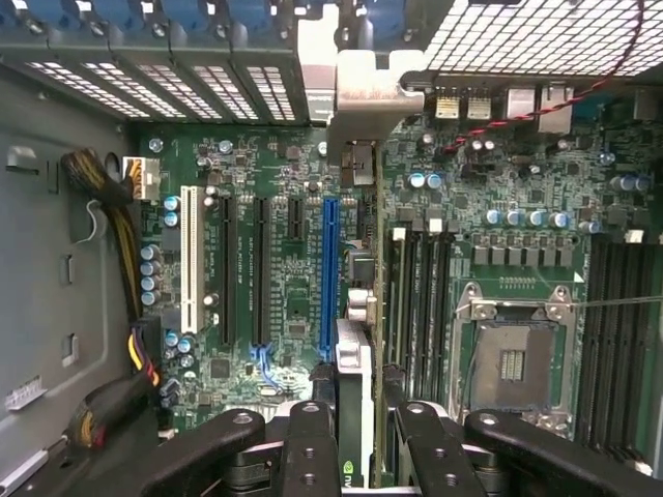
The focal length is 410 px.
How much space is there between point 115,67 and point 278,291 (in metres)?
0.145

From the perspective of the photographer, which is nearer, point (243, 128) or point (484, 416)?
point (484, 416)

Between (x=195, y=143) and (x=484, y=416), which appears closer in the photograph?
(x=484, y=416)

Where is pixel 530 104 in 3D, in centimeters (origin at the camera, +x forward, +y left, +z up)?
(21.4, -10.6, 7.9)

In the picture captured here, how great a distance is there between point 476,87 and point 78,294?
23.4 cm

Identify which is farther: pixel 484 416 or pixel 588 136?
pixel 588 136

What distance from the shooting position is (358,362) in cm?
13.3

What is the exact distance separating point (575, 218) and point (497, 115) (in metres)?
0.082

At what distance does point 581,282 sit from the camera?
0.251 meters

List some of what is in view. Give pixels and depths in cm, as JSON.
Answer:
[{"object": "motherboard", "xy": [280, 341], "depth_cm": 25.3}, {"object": "empty processor socket", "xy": [513, 362], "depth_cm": 25.5}, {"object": "gpu", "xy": [354, 387], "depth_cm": 12.9}]

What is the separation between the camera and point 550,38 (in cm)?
16.2

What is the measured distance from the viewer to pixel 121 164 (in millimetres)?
238

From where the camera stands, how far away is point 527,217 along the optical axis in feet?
0.794

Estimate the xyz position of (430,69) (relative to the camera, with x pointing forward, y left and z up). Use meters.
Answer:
(0.200, -0.049, 0.090)

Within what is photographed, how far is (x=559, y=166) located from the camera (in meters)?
0.245

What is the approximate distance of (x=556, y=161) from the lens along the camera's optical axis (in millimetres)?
245

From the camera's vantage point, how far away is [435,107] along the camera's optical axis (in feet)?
0.764

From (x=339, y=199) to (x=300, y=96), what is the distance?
0.074 meters
